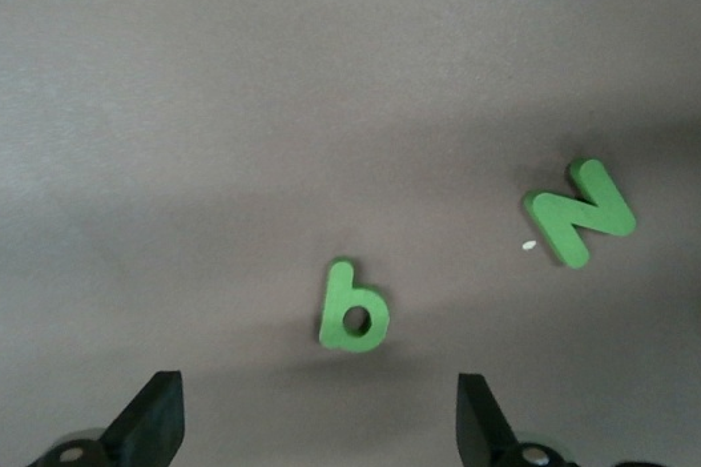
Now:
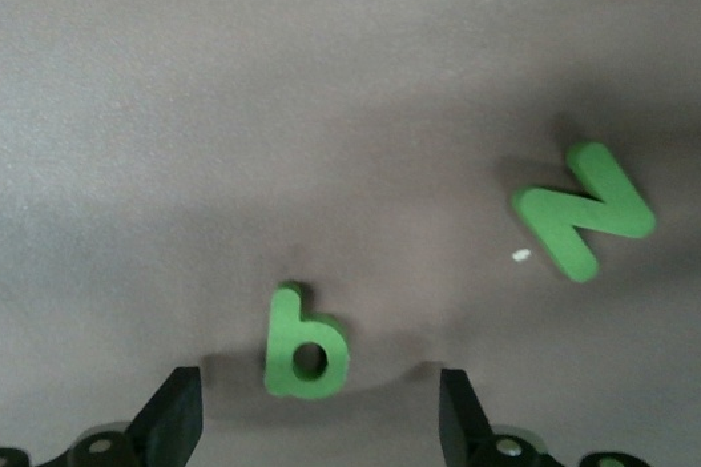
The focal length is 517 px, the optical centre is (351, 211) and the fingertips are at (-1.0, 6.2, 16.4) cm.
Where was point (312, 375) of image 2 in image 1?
[358, 332]
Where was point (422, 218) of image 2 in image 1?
[451, 212]
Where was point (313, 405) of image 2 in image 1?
[357, 356]
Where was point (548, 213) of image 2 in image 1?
[553, 213]
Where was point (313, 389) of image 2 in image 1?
[358, 343]
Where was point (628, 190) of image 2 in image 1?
[617, 198]
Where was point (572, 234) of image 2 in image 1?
[571, 231]
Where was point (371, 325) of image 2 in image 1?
[407, 295]
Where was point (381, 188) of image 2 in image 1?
[421, 185]
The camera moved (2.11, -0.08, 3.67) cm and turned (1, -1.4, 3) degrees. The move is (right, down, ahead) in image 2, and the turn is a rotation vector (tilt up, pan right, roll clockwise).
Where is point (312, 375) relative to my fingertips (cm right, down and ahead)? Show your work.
In image 1: (358, 332)
Lens distortion: small
With the camera's turn undone = (358, 332) rotated by (-1, 1.4, -3) degrees = (377, 341)
Shift in x = 377 - 312 = 65 px
Pixels from centre = 377 - 351 = 26 px
Depth = (focal length * move right - pixels from centre * move ahead) / shift = (517 * 2.11 - 26 * 3.67) / 65 = (1090.87 - 95.42) / 65 = 995.45 / 65 = 15.3 cm
Right of the camera = (x - centre x) * depth / focal length = (312 - 351) * 15.3 / 517 = -1.2 cm
Down from the camera = (y - centre y) * depth / focal length = (375 - 211) * 15.3 / 517 = 4.9 cm
From the fingertips = (right, down, depth) - fingertips = (-1.2, 4.9, 15.3) - (-1.0, 6.2, 16.4) = (-0.2, -1.3, -1.1) cm
Between the fingers? maybe
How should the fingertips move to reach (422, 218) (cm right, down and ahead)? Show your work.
In image 1: (451, 212)
Lens distortion: small
With the camera's turn undone = (451, 212) rotated by (-1, 1.4, -3) degrees = (464, 215)
Shift in x = 464 - 422 = 42 px
Pixels from centre = 464 - 351 = 113 px
Depth = (focal length * move right - pixels from centre * move ahead) / shift = (517 * 2.11 - 113 * 3.67) / 42 = (1090.87 - 414.71) / 42 = 676.16 / 42 = 16.1 cm
Right of the camera = (x - centre x) * depth / focal length = (422 - 351) * 16.1 / 517 = 2.2 cm
Down from the camera = (y - centre y) * depth / focal length = (218 - 211) * 16.1 / 517 = 0.2 cm
From the fingertips = (right, down, depth) - fingertips = (2.2, 0.2, 16.1) - (-1.0, 6.2, 16.4) = (3.2, -6.0, -0.3) cm
Between the fingers? no
